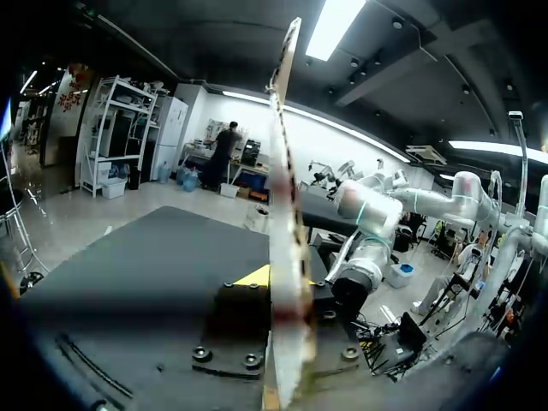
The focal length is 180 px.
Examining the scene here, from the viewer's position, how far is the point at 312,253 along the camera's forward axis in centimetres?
68.4

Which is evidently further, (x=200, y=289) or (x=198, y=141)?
(x=198, y=141)

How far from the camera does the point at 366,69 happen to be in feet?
7.396

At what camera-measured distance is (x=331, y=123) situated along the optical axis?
174.66 inches

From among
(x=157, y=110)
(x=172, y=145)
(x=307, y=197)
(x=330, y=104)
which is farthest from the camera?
(x=330, y=104)

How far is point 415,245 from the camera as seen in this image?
4.606m

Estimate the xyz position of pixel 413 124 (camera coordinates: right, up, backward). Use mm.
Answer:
(3734, 2061, -3489)

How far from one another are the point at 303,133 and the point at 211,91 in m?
2.957

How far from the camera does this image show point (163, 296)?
0.877 feet

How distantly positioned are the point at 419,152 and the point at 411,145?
0.543 metres

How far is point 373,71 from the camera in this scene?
2058mm

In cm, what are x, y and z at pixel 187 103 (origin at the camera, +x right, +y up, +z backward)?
(-229.8, 254.5, -380.2)

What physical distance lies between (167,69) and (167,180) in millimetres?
2830

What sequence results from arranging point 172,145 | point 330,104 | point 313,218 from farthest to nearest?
point 330,104 > point 172,145 > point 313,218

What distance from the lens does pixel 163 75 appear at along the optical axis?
3103 mm

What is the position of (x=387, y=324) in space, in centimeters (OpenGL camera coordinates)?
(100.1, -111.1, -109.7)

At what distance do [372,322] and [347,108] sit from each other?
4754mm

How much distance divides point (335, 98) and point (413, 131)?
2.595 meters

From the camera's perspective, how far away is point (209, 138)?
15.090 feet

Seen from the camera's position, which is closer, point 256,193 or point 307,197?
point 307,197

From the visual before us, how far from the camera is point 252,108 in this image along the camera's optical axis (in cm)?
449.5

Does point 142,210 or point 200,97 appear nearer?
point 142,210

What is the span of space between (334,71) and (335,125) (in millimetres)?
1758
